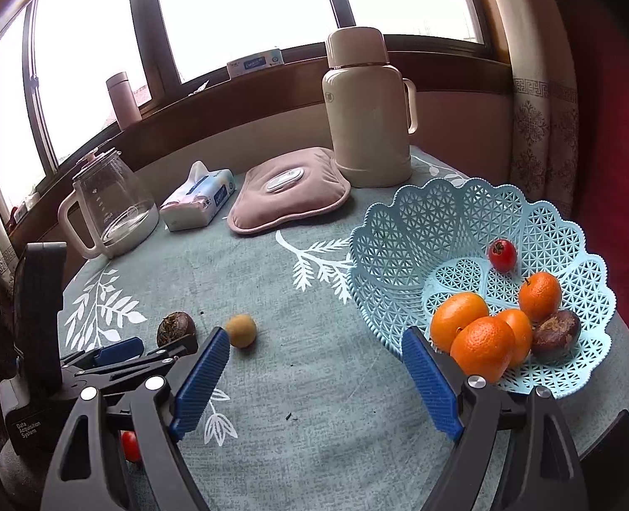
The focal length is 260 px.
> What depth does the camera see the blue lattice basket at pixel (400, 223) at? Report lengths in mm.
222
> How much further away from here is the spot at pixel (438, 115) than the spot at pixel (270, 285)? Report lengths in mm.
326
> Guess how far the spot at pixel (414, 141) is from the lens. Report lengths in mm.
613
